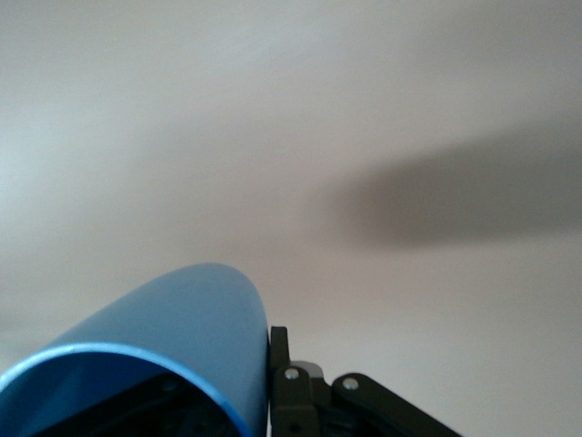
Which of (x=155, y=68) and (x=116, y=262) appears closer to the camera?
(x=155, y=68)

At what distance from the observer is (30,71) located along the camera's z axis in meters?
0.331

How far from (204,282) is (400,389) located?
0.293 metres

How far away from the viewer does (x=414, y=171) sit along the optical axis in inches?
9.76

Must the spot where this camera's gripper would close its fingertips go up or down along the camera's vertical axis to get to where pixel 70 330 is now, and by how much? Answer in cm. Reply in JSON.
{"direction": "up", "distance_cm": 2.9}

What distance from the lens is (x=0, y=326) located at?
66.5cm

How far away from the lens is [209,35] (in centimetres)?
25.1

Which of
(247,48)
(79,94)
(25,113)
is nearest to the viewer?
(247,48)

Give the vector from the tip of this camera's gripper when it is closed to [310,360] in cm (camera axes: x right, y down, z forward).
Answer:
(3.0, 9.4, 22.2)

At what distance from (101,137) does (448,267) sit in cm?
33.5

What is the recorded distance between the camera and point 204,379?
0.287 feet

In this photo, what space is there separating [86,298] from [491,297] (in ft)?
1.660

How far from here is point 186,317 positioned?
0.110 metres

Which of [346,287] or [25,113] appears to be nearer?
[346,287]

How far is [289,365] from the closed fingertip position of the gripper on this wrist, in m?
0.043

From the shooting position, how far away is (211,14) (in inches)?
9.60

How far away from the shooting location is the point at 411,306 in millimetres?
305

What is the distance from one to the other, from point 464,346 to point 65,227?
463mm

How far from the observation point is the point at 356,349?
354 mm

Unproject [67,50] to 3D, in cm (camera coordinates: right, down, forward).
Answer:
(-19.7, -14.8, 30.4)

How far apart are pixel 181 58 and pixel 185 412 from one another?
0.832 feet

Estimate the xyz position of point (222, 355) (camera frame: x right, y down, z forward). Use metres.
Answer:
(-0.021, 0.040, 0.102)

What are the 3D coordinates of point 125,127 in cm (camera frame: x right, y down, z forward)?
(-15.4, -8.5, 32.1)

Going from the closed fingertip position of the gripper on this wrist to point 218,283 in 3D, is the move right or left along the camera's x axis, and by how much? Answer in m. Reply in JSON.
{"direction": "left", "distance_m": 0.024}

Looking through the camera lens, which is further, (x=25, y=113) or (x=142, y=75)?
(x=25, y=113)

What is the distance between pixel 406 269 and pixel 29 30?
38.7cm

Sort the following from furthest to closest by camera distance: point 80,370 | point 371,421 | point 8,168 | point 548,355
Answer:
point 8,168, point 548,355, point 80,370, point 371,421
